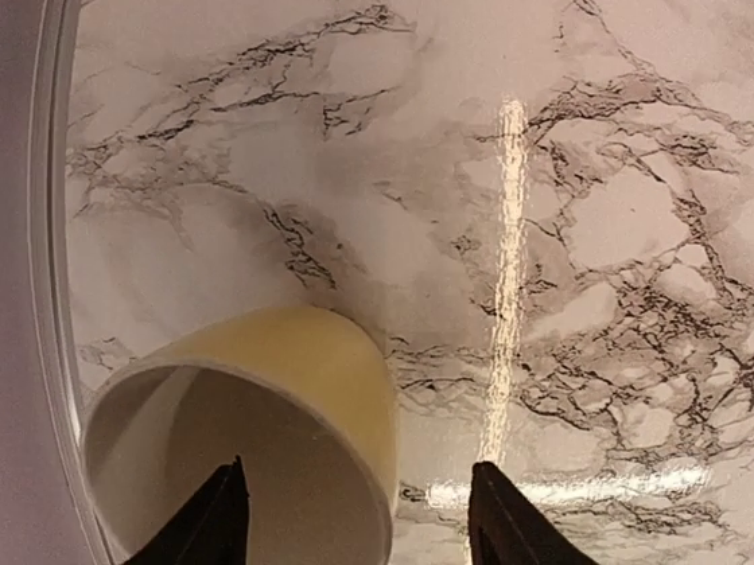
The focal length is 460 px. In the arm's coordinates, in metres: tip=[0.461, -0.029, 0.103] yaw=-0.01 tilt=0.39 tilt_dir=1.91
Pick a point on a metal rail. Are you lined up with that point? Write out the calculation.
Metal rail: pixel (55, 189)
Where the gripper would land: (389, 366)
Offset right in the picture ≈ -0.176 m
Offset up in the picture ≈ 0.082 m
Picture right, in the arm's axes = (cos(yaw), sin(yaw)) = (cos(-0.01), sin(-0.01)) = (1.000, -0.010)
Picture up, in the arm's axes = (-sin(yaw), cos(yaw)) = (0.010, 1.000)
Move = offset right * picture right + offset up * picture up = -0.176 * (1.000, -0.010) + 0.082 * (0.010, 1.000) = (-0.175, 0.084) m
Target = tip + move = (0.461, -0.029) + (-0.175, 0.084) = (0.286, 0.055) m
Distance to move = sqrt((-0.175)^2 + 0.084^2) = 0.194 m
Lined up (within 0.02 m)? 0.194 >= 0.02, so no
